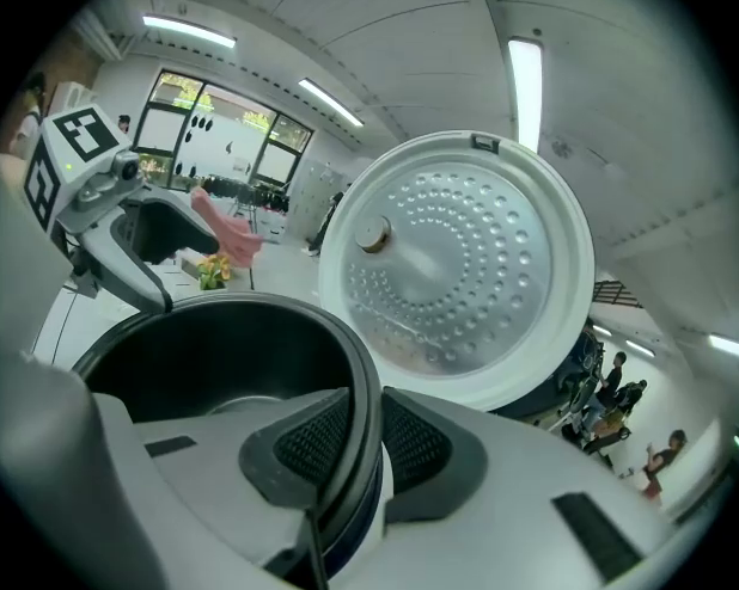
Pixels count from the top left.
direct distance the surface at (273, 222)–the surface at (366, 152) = 300.5 centimetres
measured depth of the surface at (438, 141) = 14.0 centimetres
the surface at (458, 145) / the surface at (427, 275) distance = 13.0 centimetres
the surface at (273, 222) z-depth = 319.7 centimetres
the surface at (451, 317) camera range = 14.3 centimetres
